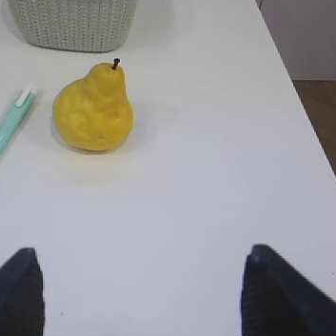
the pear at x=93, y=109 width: 2.7 in
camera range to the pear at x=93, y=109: 16.0 in
